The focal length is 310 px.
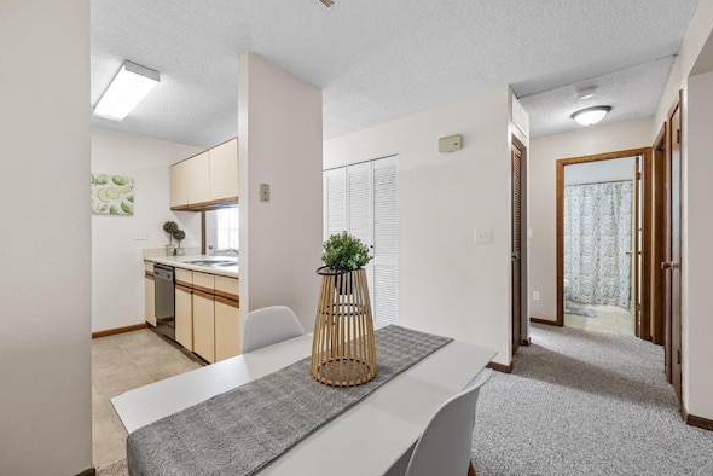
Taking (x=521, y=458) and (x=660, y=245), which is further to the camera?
(x=660, y=245)

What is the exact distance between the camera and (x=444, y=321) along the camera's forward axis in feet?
9.77

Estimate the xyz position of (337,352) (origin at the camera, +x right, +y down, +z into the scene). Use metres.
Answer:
(-0.07, 0.39, 1.08)

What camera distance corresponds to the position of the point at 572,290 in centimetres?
514

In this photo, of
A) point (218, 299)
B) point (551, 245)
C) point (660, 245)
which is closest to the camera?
point (218, 299)

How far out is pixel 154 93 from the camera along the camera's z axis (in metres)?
2.67

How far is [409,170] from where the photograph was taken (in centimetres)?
325

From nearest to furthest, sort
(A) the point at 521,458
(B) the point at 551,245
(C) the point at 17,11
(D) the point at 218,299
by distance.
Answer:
(C) the point at 17,11 < (A) the point at 521,458 < (D) the point at 218,299 < (B) the point at 551,245

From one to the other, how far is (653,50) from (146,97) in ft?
12.8

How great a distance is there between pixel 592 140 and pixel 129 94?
15.8 ft

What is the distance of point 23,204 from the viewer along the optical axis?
1.29 meters

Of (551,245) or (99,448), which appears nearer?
(99,448)

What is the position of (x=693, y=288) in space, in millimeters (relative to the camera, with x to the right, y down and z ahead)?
(2000, 297, 1913)

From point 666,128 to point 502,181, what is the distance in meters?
1.33

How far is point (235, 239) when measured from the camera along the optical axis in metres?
4.48

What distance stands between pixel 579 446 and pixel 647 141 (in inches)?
133

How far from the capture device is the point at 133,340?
3.48 m

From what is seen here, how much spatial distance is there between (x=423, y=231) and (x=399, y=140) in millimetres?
1014

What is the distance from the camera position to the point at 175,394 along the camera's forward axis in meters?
0.99

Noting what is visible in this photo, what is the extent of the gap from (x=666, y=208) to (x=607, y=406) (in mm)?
1607

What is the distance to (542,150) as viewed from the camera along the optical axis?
4086mm

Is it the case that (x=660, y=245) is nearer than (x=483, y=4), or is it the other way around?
(x=483, y=4)

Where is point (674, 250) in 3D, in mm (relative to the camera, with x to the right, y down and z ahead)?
(2227, 87, 2247)
